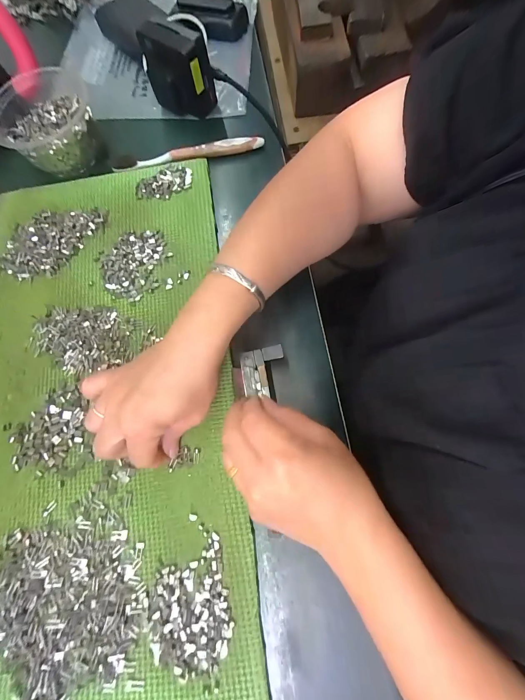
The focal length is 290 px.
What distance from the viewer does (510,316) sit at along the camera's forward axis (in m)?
0.150

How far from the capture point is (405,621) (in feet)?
0.571

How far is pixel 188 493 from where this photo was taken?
0.821 ft

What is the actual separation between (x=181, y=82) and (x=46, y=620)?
0.544 meters

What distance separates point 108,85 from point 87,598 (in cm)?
59.9

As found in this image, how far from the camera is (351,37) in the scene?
328mm

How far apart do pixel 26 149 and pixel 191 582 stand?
46.1 cm

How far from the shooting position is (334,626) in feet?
0.741

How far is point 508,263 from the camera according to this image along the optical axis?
0.152 m

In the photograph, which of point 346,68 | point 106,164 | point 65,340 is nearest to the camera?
point 65,340

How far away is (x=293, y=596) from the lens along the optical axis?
0.764 ft

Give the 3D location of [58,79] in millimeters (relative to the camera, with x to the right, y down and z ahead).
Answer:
(-244, -323, 349)

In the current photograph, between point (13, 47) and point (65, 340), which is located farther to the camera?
point (13, 47)

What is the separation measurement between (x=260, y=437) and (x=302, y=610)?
0.530ft

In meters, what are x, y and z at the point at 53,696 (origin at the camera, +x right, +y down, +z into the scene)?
(-0.153, 0.254, 0.214)

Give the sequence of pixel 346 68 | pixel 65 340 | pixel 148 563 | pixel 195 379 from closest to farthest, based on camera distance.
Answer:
pixel 195 379 < pixel 148 563 < pixel 65 340 < pixel 346 68

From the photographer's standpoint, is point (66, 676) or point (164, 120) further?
point (164, 120)

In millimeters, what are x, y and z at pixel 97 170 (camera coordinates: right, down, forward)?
(-209, -228, 370)

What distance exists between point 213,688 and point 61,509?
18.0cm

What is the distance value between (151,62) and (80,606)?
546 millimetres

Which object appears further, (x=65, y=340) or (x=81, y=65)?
(x=81, y=65)

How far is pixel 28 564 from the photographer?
0.241m

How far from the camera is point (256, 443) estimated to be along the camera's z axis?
0.179 metres
